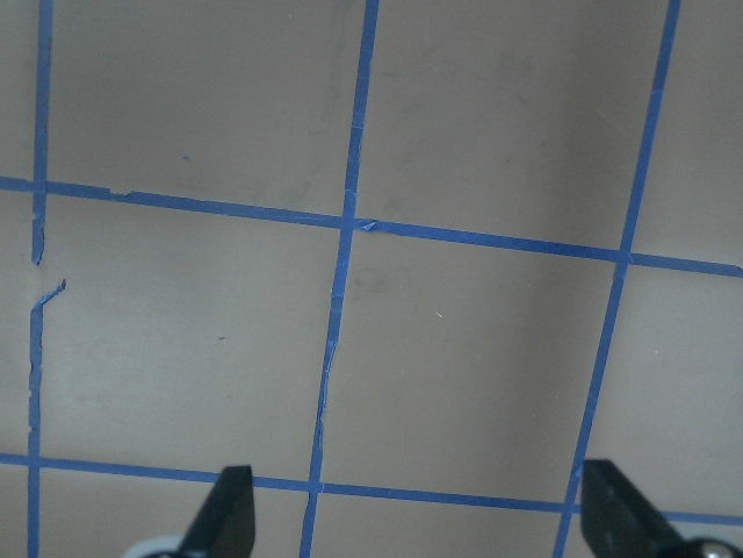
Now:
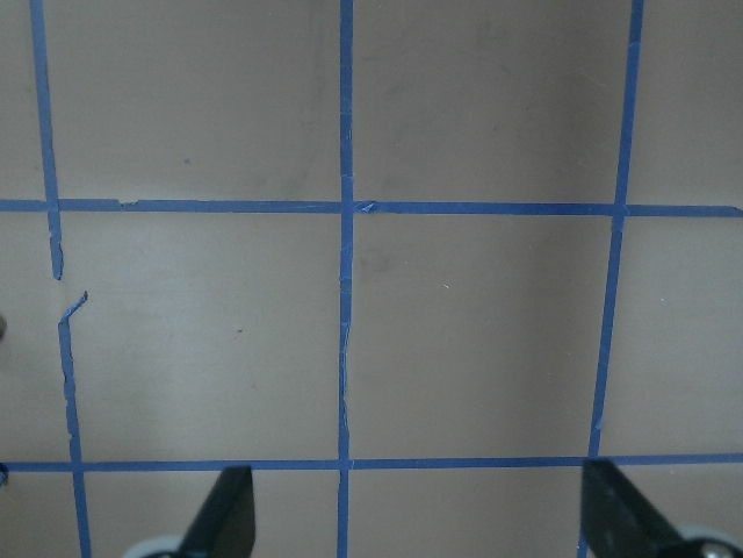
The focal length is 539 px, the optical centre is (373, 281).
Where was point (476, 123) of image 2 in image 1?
[489, 153]
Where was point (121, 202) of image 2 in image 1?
[112, 192]
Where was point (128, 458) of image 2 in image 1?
[89, 458]
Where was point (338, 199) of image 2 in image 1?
[339, 214]
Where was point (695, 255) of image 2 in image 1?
[694, 311]
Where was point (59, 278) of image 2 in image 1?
[38, 263]
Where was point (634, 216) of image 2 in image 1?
[637, 265]
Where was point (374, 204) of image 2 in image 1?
[376, 223]
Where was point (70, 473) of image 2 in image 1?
[25, 467]
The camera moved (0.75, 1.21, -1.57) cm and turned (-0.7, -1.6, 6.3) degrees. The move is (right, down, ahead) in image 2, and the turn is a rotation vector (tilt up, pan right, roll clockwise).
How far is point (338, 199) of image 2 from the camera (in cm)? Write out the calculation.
Same point in image 1: (339, 214)
Lens distortion: small
Without the rotation = (339, 214) rotated by (0.7, 1.6, -6.3) degrees = (347, 211)
Parallax in y = 211 - 199 = 12 px
Pixels from centre = 211 - 281 = -70 px
Depth = (focal length × move down - pixels from centre × move ahead) / parallax = (539 × 1.21 - (-70) × (-1.57)) / 12 = (652.19 - 109.9) / 12 = 542.29 / 12 = 45.2 cm
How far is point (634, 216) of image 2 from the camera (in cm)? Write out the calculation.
Same point in image 1: (637, 265)
Lens distortion: small
Without the rotation = (637, 265) rotated by (0.7, 1.6, -6.3) degrees = (652, 228)
Parallax in x = 652 - 634 = 18 px
Pixels from centre = 652 - 373 = 279 px
Depth = (focal length × move right - pixels from centre × move ahead) / parallax = (539 × 0.75 - 279 × (-1.57)) / 18 = (404.25 - (-438.03)) / 18 = 842.28 / 18 = 46.8 cm
